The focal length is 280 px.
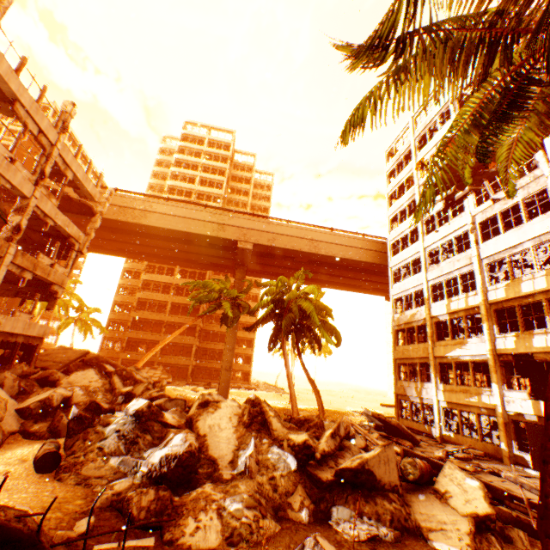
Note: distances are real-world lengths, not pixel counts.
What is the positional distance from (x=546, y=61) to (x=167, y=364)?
1753 inches

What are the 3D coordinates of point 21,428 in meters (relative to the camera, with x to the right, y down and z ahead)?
(-8.72, 5.29, 9.48)

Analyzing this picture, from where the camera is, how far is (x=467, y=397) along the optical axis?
17.5m

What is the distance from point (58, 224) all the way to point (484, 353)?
2602cm

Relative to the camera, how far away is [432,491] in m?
7.20

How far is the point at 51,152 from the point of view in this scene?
13.9 meters

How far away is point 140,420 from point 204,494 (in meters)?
3.15

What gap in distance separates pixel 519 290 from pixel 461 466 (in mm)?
9811

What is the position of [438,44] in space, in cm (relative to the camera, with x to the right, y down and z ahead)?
(313, -441, 526)

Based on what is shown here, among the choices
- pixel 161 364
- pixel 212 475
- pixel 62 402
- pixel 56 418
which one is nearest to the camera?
pixel 212 475

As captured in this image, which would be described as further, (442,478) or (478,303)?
(478,303)

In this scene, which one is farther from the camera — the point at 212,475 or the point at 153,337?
the point at 153,337

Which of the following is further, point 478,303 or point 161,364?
point 161,364

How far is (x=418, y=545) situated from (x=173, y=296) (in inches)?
1669

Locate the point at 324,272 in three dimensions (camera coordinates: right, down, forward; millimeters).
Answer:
(6553, -285, 36469)

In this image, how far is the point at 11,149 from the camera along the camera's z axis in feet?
38.8

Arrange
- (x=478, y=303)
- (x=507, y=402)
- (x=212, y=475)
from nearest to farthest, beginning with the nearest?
(x=212, y=475)
(x=507, y=402)
(x=478, y=303)

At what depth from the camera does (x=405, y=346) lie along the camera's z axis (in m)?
24.4

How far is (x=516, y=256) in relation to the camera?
58.4ft

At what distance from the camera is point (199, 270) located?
45656 millimetres

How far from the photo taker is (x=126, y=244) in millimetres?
33750

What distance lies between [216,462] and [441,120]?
31729 mm

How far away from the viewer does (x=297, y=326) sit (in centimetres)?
2383
